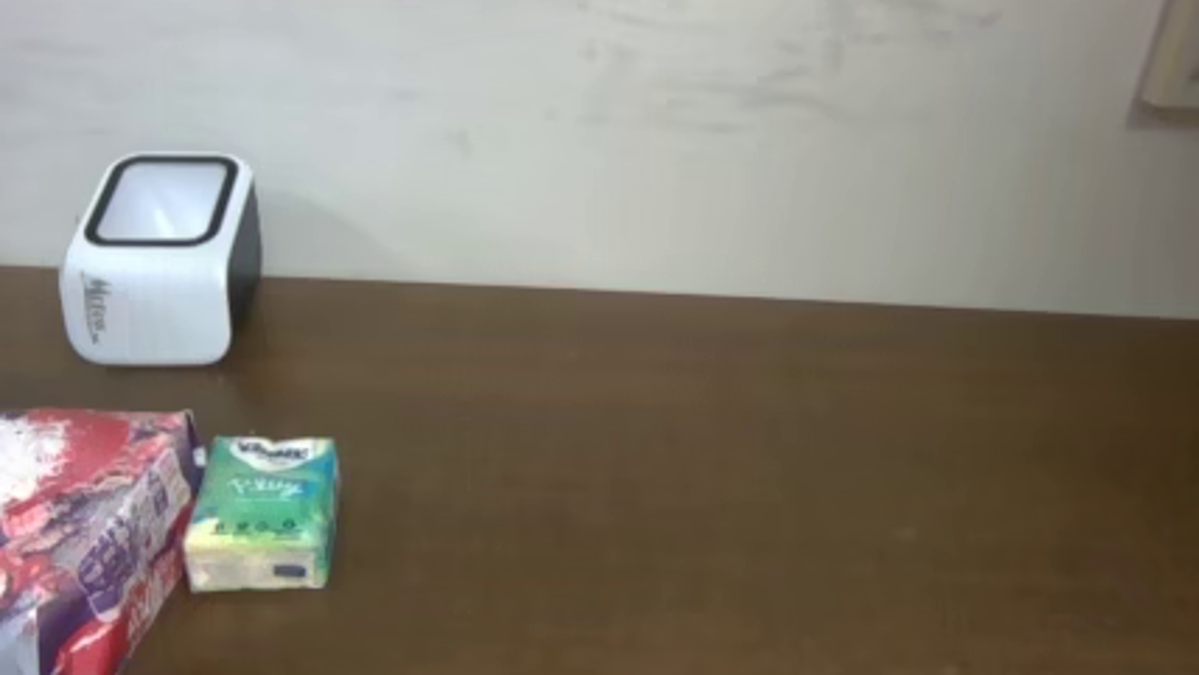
Question: Give me the range from the camera to the small green packet at 261,516. Say it as you would aloud.
Answer: thirty-five centimetres

Question: What's the minimum gripper opening that fits around the small green packet at 261,516? Say it as you would aloud.
Answer: five centimetres

